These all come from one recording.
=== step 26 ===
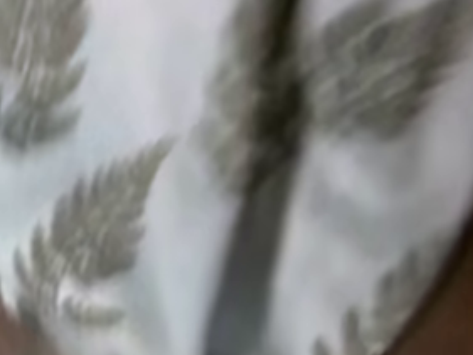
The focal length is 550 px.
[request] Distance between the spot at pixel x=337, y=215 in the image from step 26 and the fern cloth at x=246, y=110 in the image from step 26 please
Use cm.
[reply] 5
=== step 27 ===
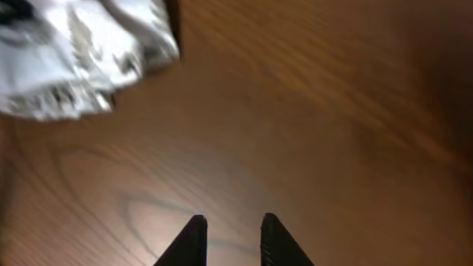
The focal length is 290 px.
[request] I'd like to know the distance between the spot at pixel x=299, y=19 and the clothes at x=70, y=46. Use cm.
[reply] 27
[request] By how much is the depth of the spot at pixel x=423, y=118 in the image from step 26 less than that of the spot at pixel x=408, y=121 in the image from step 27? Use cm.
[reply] 15
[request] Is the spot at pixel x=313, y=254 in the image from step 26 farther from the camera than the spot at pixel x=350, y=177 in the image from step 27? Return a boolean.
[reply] False
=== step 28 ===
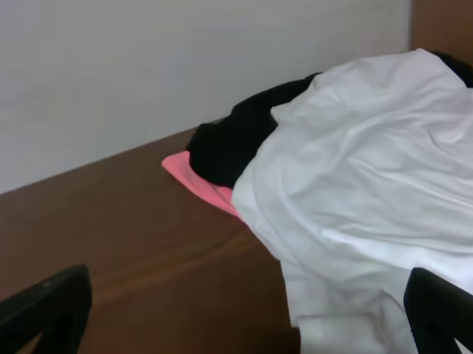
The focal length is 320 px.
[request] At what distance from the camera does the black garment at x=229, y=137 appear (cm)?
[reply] 45
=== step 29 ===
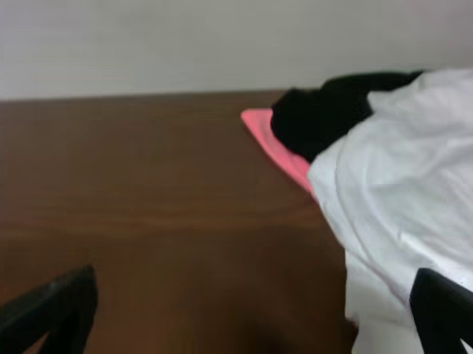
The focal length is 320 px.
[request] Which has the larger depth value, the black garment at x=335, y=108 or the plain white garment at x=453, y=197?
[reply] black garment
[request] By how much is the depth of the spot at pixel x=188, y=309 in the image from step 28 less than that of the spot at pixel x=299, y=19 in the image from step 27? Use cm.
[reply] 6
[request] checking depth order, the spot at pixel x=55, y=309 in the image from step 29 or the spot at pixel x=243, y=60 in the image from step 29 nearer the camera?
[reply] spot at pixel x=55, y=309 in the image from step 29
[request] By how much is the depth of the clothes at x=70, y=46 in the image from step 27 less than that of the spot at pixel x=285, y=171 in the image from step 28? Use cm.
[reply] 6
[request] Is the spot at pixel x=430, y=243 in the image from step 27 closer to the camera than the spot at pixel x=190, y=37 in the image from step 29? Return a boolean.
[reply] True
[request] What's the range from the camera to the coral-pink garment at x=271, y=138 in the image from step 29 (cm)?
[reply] 42
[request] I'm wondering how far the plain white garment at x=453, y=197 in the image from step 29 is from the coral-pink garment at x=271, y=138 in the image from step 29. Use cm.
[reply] 22
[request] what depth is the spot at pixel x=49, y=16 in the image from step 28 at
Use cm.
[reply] 46
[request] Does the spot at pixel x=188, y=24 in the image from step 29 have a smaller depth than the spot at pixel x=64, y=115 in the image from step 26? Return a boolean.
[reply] False
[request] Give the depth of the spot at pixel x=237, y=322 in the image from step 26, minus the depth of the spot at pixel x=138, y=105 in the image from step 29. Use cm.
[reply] -37
